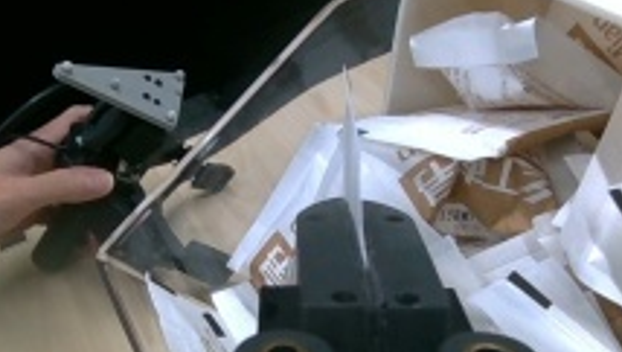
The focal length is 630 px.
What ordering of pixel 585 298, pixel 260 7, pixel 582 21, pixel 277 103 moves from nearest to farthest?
1. pixel 585 298
2. pixel 582 21
3. pixel 277 103
4. pixel 260 7

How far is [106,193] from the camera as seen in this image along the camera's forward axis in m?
0.380

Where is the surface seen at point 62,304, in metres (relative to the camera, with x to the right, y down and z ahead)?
(-0.173, 0.089, 0.430)

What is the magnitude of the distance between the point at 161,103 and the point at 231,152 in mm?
229

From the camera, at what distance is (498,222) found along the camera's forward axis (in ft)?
0.507

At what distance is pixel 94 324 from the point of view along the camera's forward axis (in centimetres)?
41.2

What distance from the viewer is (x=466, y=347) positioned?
0.071 metres

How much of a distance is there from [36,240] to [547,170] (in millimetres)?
427

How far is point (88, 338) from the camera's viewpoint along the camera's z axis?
402mm

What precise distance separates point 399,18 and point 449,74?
21 millimetres

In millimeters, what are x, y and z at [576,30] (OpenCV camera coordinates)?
(61, -33, 148)

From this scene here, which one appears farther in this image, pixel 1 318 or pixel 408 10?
pixel 1 318

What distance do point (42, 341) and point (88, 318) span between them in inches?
1.29

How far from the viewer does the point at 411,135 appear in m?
0.159

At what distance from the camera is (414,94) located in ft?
0.627

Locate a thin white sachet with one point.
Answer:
(347, 141)

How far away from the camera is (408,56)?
0.185 m

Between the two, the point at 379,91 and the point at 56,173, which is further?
the point at 56,173
